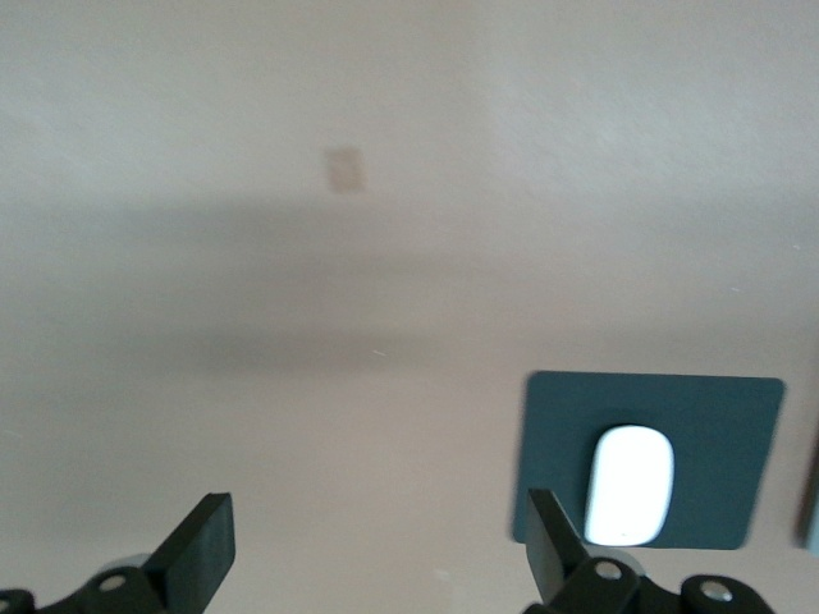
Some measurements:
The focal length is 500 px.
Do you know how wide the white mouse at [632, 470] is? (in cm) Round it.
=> 7 cm
